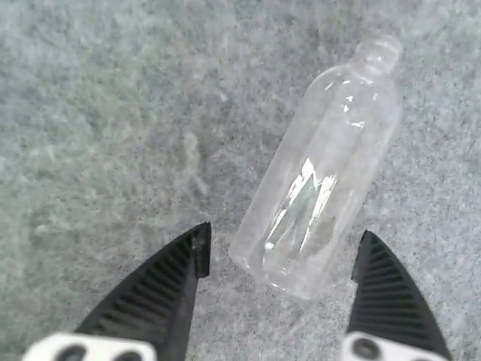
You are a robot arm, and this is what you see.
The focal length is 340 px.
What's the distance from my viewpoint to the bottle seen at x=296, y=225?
17.3 centimeters
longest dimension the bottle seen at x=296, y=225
13.8 centimeters
